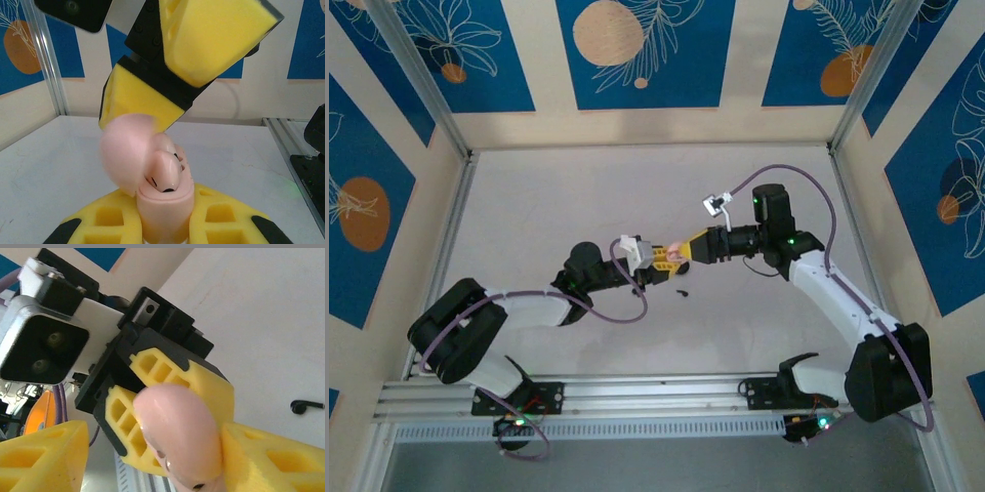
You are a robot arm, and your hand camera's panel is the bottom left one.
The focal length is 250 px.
The short stem at (312, 404) sits 25.7cm from the gripper's fingertips.
